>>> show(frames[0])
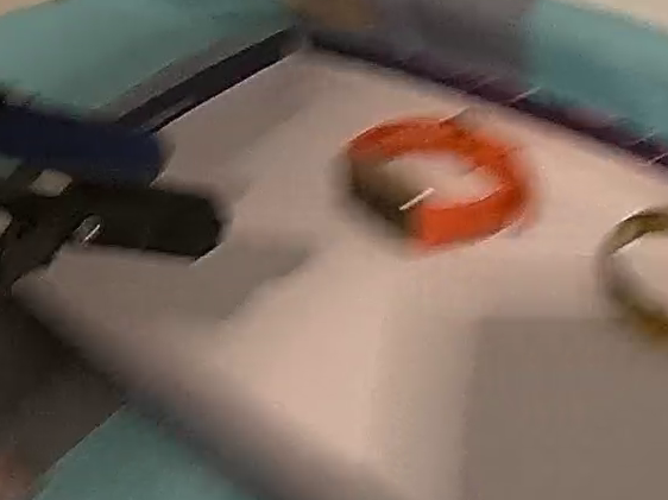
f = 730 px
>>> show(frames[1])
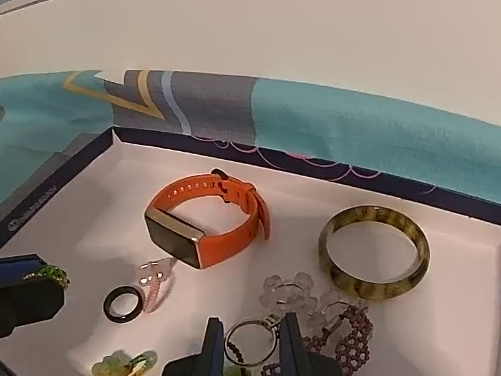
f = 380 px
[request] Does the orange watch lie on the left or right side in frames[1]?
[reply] Left.
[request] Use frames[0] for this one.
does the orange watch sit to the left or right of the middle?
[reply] Right.
